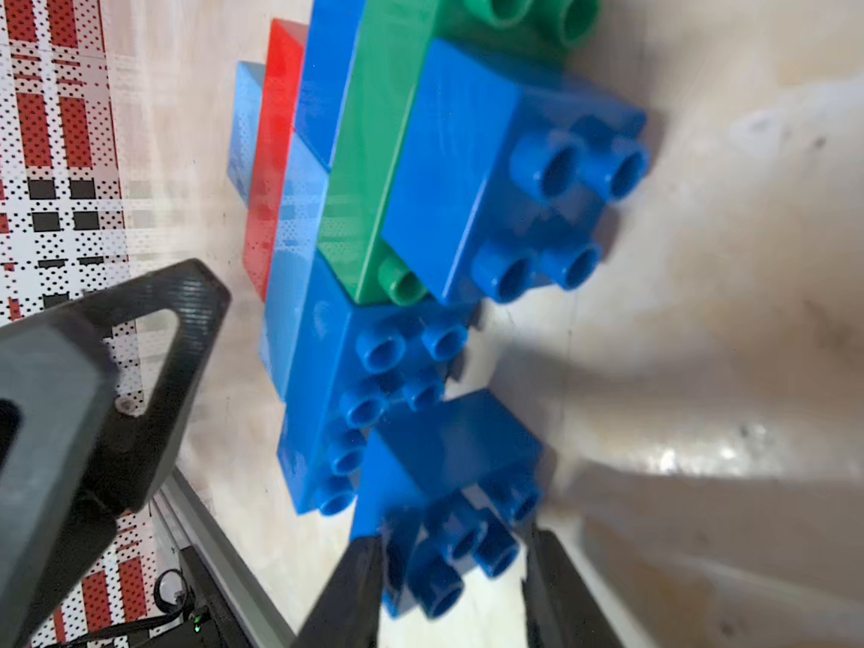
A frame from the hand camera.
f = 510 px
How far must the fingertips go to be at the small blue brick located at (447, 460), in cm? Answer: It measures 2.0 centimetres.
